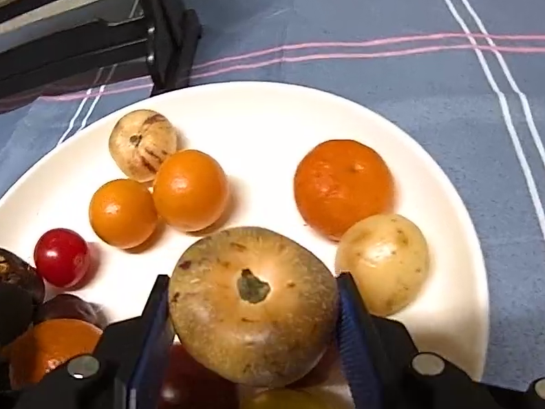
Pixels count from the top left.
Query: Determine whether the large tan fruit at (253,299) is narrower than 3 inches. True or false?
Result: true
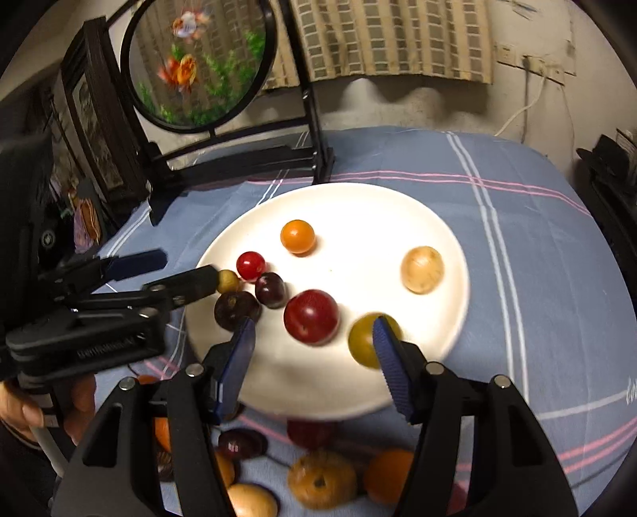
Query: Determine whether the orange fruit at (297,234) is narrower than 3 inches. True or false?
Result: true
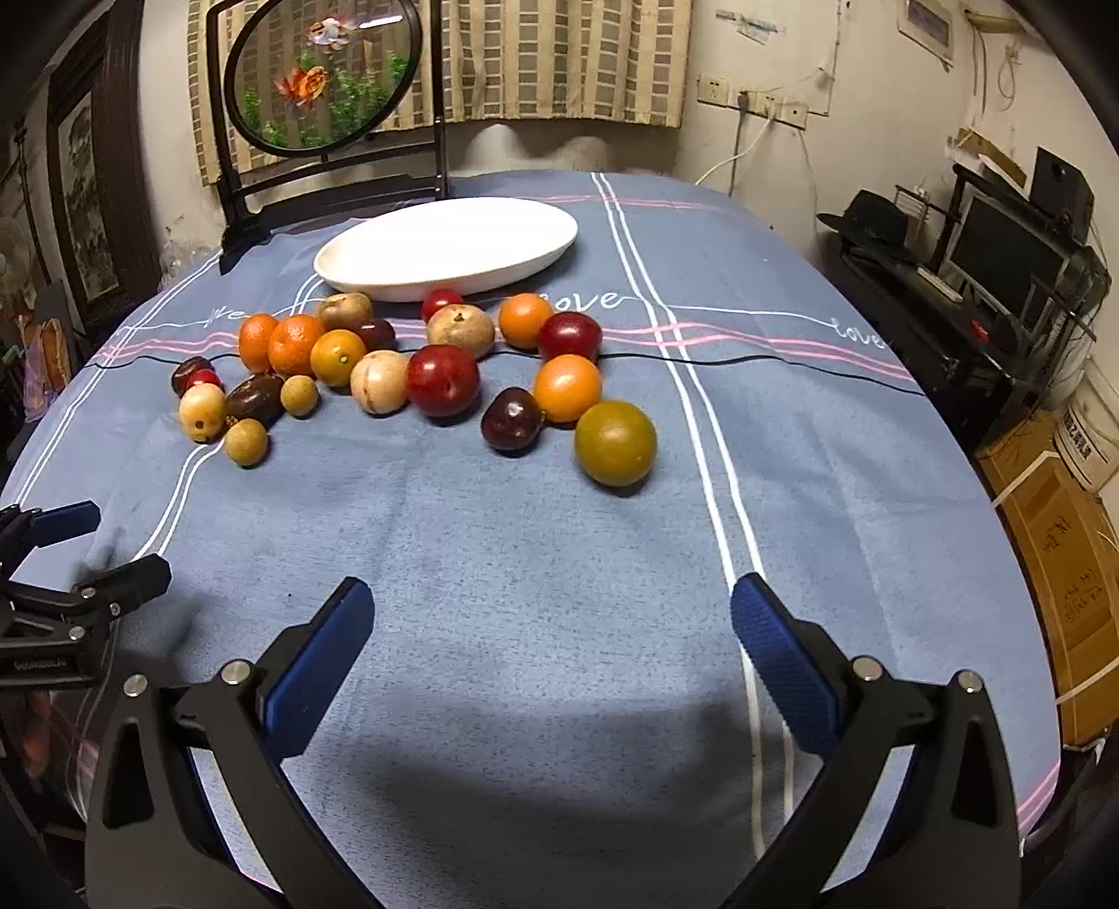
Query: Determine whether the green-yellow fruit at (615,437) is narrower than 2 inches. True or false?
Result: true
